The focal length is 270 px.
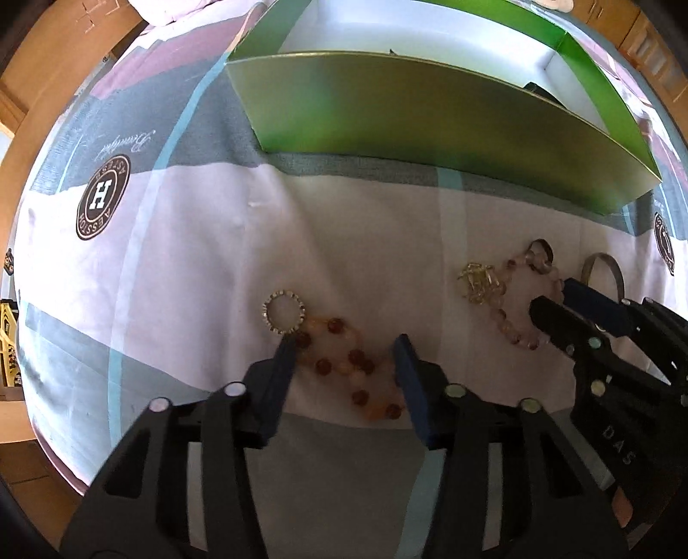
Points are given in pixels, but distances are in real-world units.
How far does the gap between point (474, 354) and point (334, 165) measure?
12.9 centimetres

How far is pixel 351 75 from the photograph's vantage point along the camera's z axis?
0.085 meters

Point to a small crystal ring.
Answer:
(283, 310)

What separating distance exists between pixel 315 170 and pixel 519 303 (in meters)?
0.139

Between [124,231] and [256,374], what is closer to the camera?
[256,374]

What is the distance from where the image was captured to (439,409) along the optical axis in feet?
0.231

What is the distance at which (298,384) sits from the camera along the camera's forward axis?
0.119 m

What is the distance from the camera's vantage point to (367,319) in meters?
0.125

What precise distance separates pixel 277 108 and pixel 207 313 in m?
0.111

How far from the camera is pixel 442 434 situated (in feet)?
0.201

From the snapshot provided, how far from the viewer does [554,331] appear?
9.8 centimetres

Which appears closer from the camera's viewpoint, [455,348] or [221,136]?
[455,348]

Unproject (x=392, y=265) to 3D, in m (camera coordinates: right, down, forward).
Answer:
(0.024, -0.004, 0.130)

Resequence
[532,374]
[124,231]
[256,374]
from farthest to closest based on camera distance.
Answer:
[124,231] → [532,374] → [256,374]

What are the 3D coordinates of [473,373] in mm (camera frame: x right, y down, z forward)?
(67, 52, 118)

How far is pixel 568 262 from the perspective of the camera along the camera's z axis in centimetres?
12.8

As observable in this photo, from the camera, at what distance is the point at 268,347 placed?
0.123 metres

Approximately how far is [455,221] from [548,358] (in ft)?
0.333
